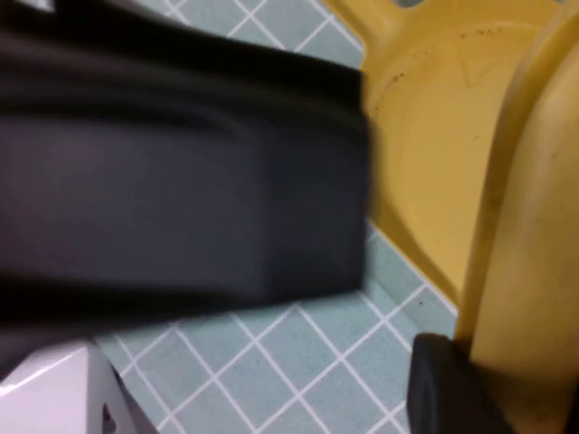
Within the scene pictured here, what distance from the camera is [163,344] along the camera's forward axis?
40.6 centimetres

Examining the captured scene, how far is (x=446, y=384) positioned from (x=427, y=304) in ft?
0.94

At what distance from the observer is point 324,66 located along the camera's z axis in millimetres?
90

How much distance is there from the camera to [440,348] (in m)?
0.11

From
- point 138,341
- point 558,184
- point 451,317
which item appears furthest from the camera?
point 138,341

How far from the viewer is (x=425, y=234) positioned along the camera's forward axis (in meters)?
0.37

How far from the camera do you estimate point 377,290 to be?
37.6 centimetres

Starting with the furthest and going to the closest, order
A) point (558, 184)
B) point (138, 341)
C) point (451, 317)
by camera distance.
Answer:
point (138, 341) → point (451, 317) → point (558, 184)

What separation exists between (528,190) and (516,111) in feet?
0.04

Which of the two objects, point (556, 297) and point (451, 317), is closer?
point (556, 297)

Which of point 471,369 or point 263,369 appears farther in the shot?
point 263,369

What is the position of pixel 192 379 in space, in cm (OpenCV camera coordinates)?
(-6.9, 10.9, 39.8)

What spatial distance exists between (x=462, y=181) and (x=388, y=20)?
0.375 feet

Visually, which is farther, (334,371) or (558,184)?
(334,371)

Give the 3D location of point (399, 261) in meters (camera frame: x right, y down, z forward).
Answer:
(0.076, 0.022, 0.375)

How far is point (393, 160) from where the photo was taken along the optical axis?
37.2 cm

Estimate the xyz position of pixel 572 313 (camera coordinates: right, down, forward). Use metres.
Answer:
(0.044, 0.013, 0.086)

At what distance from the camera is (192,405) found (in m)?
0.40

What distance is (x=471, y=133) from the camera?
36.9 cm

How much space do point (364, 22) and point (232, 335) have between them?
230 mm

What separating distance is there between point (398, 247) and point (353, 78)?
0.943 feet

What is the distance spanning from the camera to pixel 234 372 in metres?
0.39

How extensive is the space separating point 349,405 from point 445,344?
11.01 inches
